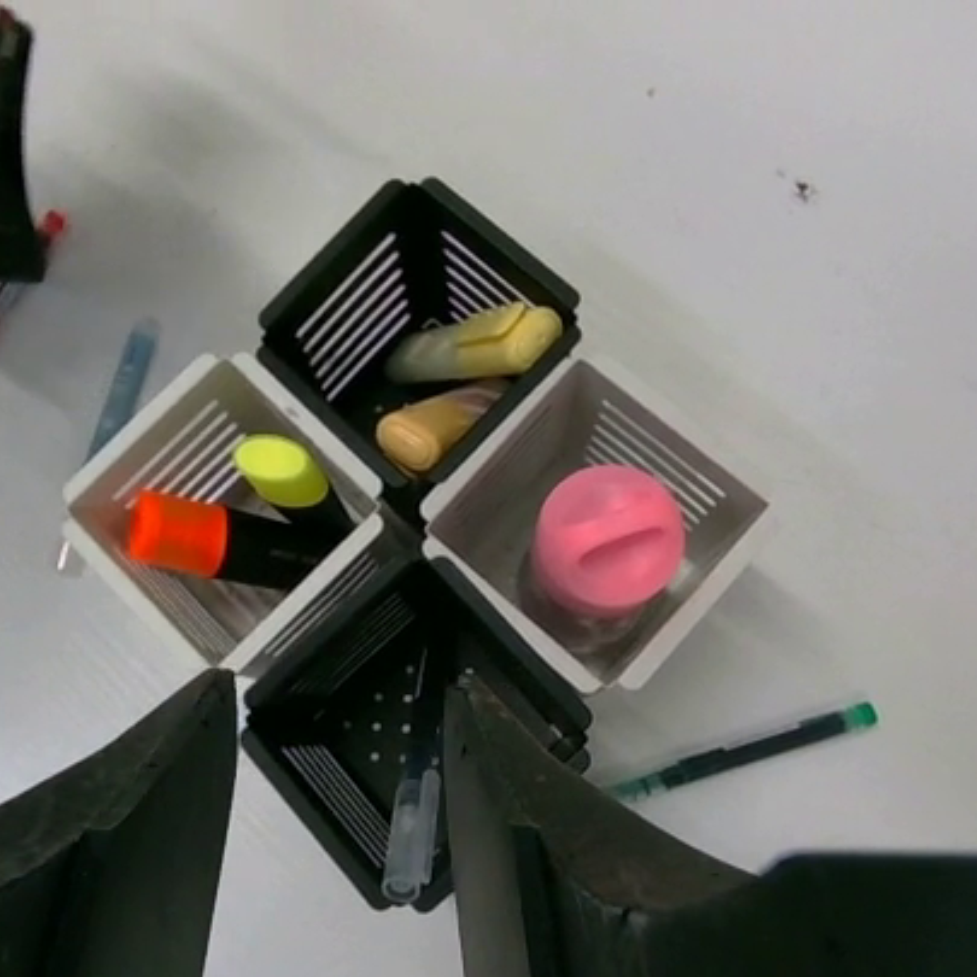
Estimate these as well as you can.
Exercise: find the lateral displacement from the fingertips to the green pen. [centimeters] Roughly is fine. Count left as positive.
-15

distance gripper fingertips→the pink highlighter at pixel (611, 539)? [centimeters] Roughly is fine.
13

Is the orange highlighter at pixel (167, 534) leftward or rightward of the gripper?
left

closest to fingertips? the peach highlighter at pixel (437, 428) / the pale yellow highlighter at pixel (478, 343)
peach highlighter

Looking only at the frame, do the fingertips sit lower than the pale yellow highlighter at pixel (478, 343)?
yes

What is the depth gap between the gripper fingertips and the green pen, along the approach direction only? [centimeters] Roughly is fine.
10

